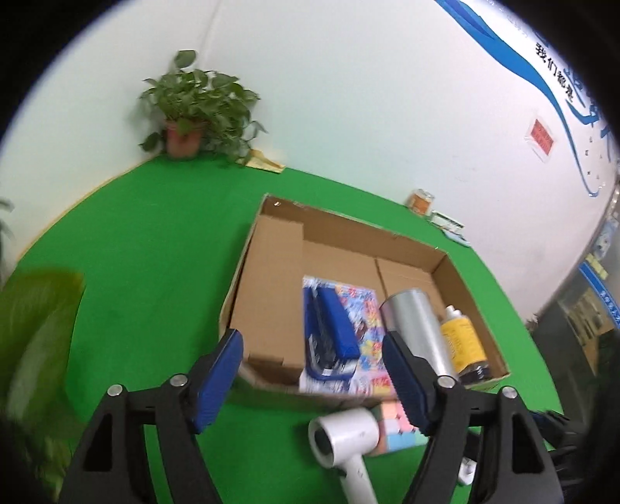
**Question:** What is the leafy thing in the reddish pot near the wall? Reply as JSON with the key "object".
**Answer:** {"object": "potted plant"}

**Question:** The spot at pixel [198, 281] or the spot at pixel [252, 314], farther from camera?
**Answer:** spot at pixel [198, 281]

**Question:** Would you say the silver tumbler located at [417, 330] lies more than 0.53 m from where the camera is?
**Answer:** No.

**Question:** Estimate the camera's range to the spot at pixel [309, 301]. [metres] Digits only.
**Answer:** 0.297

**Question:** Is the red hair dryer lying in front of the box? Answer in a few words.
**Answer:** No, the hair dryer is white.

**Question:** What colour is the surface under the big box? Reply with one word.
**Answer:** Green

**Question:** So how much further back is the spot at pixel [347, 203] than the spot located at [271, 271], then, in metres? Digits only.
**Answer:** 0.515

